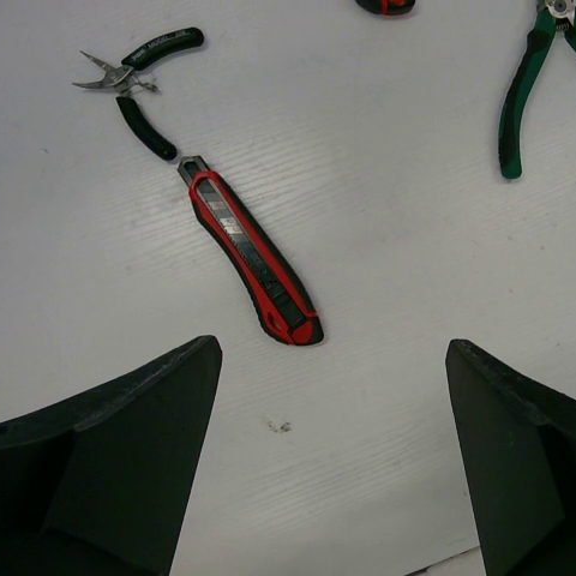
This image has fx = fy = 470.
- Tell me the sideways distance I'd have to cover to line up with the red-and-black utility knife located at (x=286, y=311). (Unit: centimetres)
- Roughly 3.9 cm to the left.
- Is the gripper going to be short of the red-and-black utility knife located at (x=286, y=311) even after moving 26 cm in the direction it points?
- no
